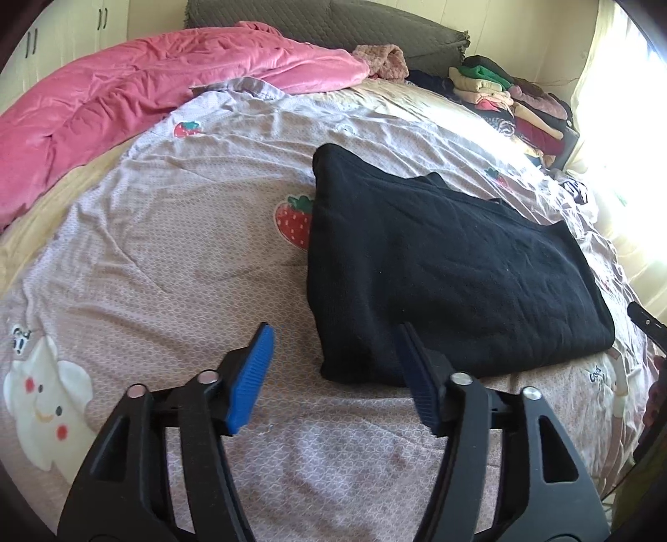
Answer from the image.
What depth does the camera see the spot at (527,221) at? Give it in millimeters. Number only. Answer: 306
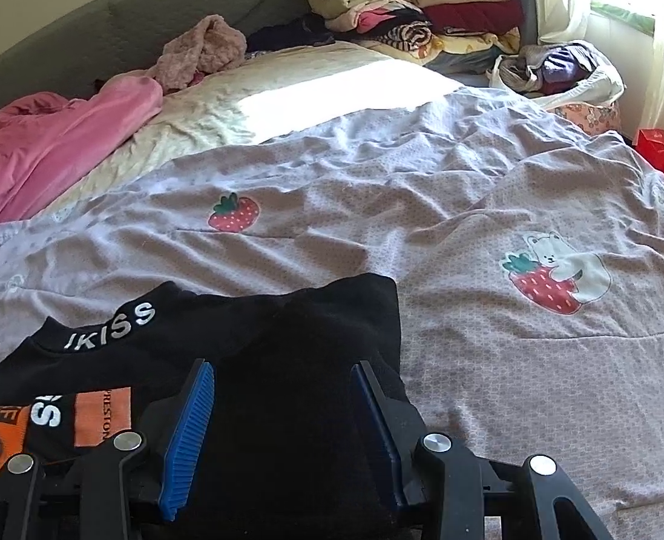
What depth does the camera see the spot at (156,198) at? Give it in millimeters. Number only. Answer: 425
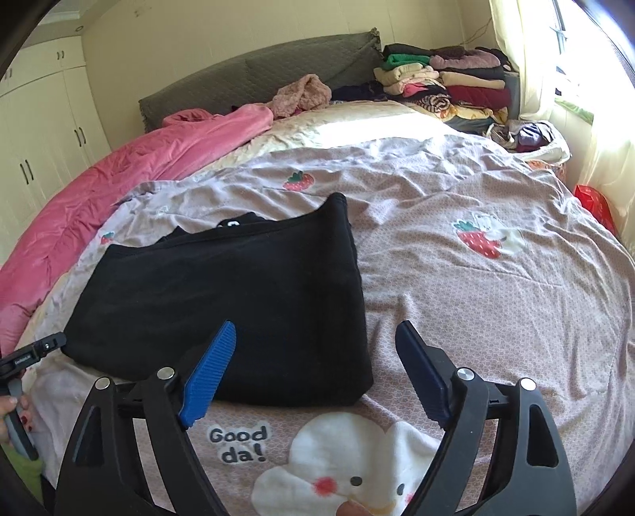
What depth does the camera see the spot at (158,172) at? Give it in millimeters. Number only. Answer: 721
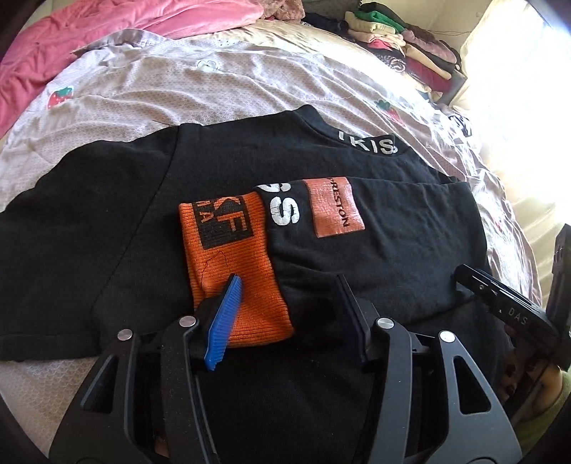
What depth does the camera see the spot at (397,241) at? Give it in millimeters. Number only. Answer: 165
